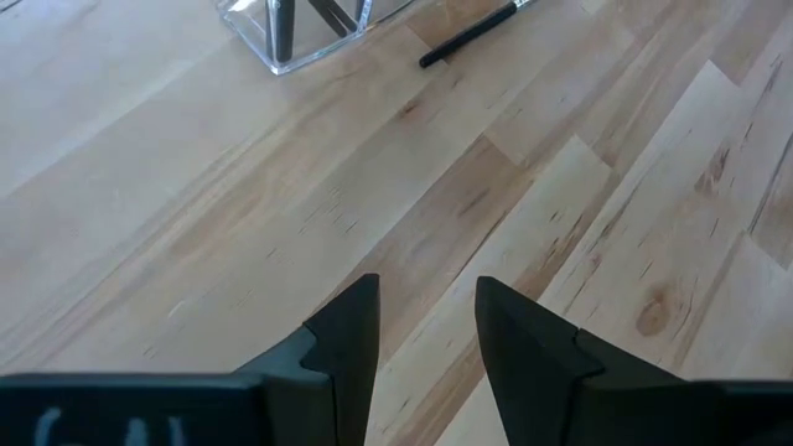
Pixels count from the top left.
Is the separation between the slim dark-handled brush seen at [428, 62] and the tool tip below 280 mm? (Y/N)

Y

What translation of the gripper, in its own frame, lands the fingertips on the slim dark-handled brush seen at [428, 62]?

right: 7 mm / up: 66 mm / forward: 165 mm

